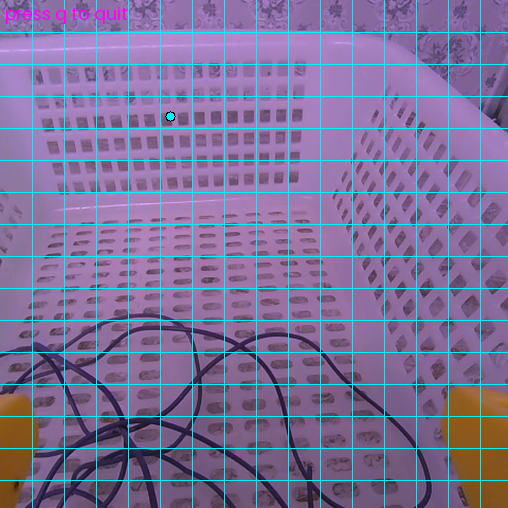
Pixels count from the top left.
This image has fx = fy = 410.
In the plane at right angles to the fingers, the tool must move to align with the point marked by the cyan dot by 4.1 cm left and 4.0 cm up.
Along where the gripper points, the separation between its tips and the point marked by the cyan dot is 20.2 cm.
